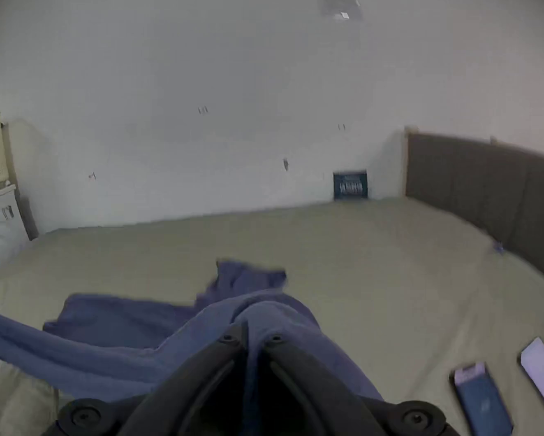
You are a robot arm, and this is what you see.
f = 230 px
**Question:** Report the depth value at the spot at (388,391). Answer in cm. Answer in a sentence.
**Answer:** It's 23.7 centimetres away.

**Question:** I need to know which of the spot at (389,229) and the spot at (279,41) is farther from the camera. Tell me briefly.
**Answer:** The spot at (279,41), by depth.

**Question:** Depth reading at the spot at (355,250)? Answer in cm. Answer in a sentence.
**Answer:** The camera is 60.0 centimetres from the spot at (355,250).

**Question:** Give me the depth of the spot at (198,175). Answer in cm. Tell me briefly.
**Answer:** Maybe 100.5 centimetres.

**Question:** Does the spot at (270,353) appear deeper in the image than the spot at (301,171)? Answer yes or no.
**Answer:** no

